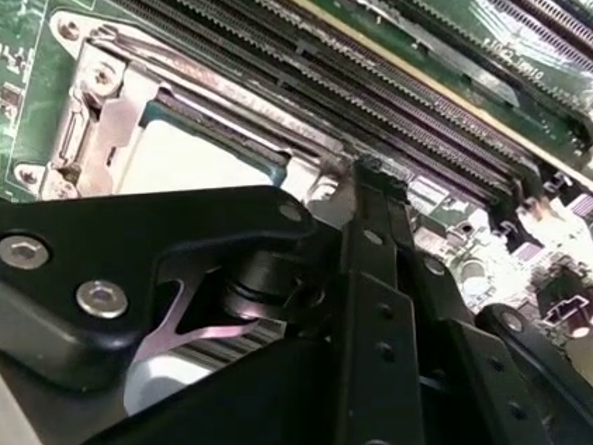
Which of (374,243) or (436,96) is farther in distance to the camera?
(436,96)

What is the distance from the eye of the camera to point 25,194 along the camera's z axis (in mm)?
187

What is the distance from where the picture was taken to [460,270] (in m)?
0.180

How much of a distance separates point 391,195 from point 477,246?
0.047 metres

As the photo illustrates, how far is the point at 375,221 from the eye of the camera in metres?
0.130

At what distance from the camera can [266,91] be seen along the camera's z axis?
0.493ft

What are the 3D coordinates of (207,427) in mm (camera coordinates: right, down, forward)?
(-10, 24, 65)

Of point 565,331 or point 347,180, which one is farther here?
point 565,331

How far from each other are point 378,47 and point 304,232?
0.038 m

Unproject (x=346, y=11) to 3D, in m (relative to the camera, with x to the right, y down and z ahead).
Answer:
(0.010, -0.041, 0.108)

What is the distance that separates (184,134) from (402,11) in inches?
2.59

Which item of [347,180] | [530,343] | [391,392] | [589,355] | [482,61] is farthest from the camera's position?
[589,355]

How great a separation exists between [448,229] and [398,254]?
0.057 meters

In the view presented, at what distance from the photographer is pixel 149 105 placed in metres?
0.151

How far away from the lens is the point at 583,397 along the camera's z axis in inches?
3.84

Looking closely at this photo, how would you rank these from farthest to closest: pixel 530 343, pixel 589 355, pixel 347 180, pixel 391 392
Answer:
pixel 589 355
pixel 347 180
pixel 530 343
pixel 391 392

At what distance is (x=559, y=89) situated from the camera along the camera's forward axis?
139 millimetres

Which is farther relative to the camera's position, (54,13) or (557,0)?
(54,13)

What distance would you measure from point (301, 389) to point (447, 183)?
0.096m

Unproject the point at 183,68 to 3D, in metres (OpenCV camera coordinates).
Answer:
(-0.029, -0.040, 0.147)

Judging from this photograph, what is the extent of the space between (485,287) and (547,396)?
0.261 ft

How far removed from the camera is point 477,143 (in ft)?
0.488

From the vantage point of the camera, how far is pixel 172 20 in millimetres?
139
